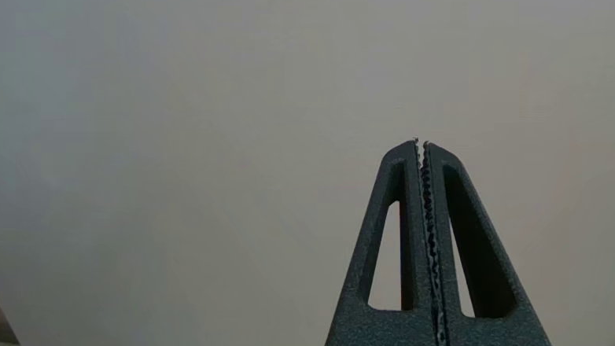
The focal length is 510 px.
<question>The surface at 341,171 from the surface at 598,183, distance?</question>
<answer>28.0 cm.</answer>
<question>From where this photo was taken, how far away is the surface at 614,123?</question>
<answer>46.7 cm.</answer>
<question>I'd like the distance from the camera to the surface at 406,64.</question>
<answer>46.8 cm.</answer>
<question>Please report the distance between the lens and the surface at 77,314.</question>
<answer>76.5 cm.</answer>
<question>From where the camera stands, is the surface at 156,307 or the surface at 341,171 closer?</question>
<answer>The surface at 341,171.</answer>
<question>What depth does the camera see the surface at 141,301 at?</question>
<answer>72.8 cm.</answer>
<question>Estimate depth: the surface at 598,183.</question>
<answer>51.0 cm.</answer>
